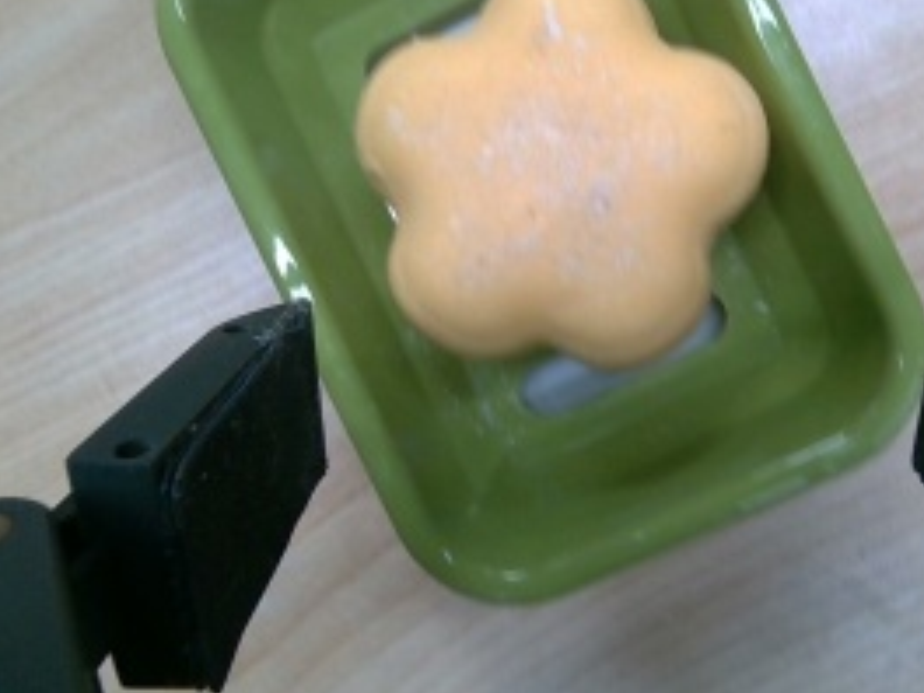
Tell me which way the green soap dish at <824, 386> should move sideways to be centred in the frame. -> left
Direction in the image for moving the orange flower-shaped soap to the green soap dish at <824, 386>? Answer up or down. -> down
Is the width of the orange flower-shaped soap larger than 4 inches? -> nope
Would a person carrying the green soap dish at <824, 386> over to the orange flower-shaped soap have to move it toward the right or the left side of the photo? -> left
